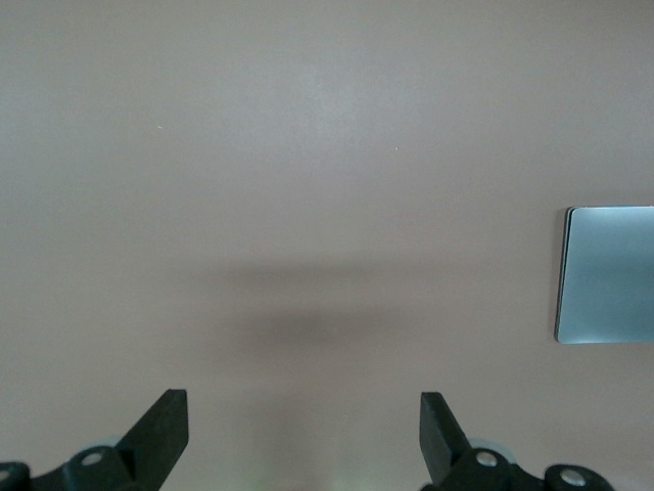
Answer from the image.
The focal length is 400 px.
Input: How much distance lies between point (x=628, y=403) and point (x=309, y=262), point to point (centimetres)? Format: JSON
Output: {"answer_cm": 56.4}
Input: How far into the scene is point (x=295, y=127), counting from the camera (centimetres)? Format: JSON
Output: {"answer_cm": 55.1}
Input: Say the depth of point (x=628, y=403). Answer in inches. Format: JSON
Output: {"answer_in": 24.9}
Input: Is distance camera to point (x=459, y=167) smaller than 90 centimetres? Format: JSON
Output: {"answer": true}
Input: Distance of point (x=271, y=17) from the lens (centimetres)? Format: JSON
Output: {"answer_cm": 52.5}
